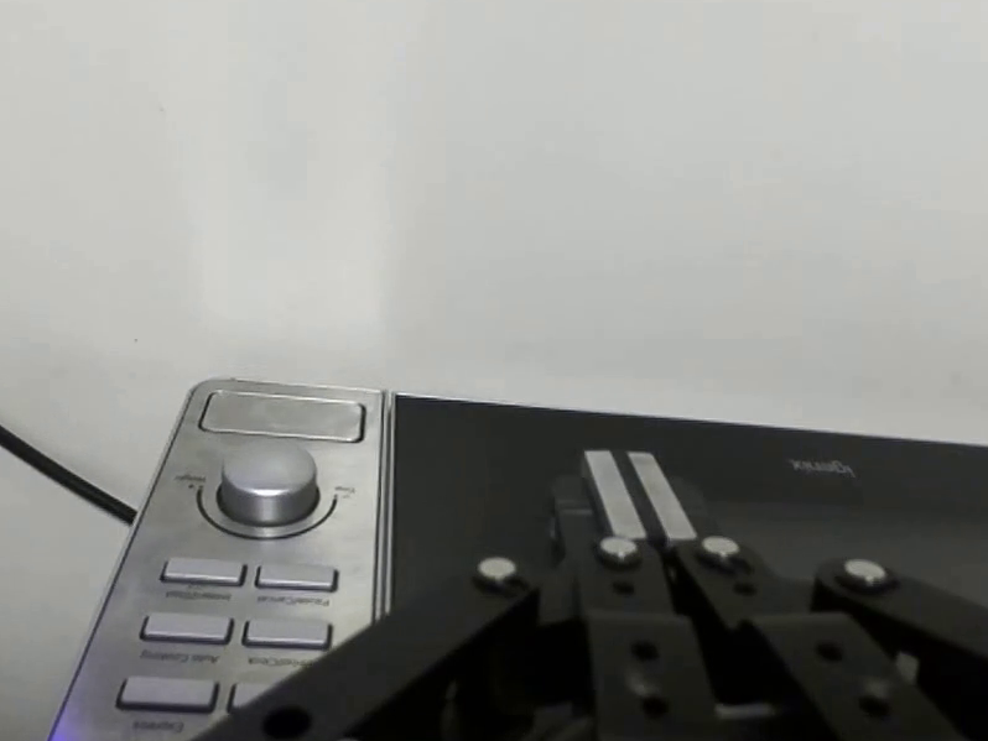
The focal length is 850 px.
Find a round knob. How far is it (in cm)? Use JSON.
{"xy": [270, 468], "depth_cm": 27.7}
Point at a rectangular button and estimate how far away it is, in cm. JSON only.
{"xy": [160, 694], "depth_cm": 21.3}
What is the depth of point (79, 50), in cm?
28.8
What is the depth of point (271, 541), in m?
0.266
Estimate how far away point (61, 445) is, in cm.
37.3
